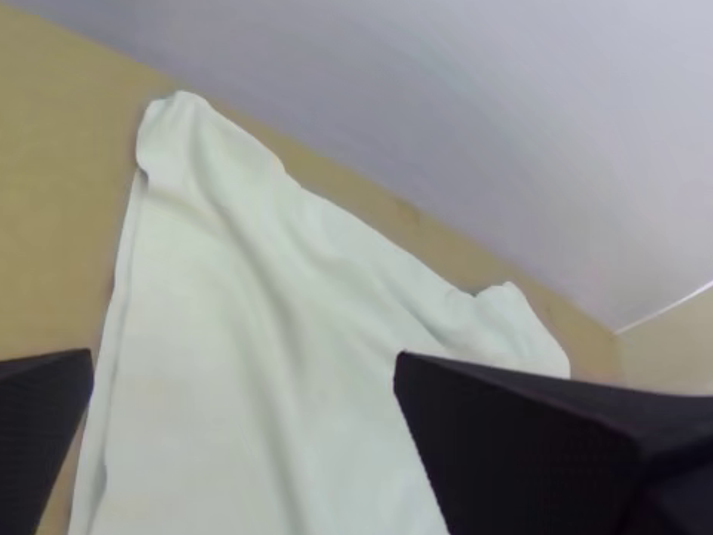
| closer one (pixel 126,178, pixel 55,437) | Pixel 55,437 |
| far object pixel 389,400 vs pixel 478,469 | Pixel 389,400 |
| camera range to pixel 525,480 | 7.1 cm |
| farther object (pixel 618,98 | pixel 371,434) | Pixel 618,98 |
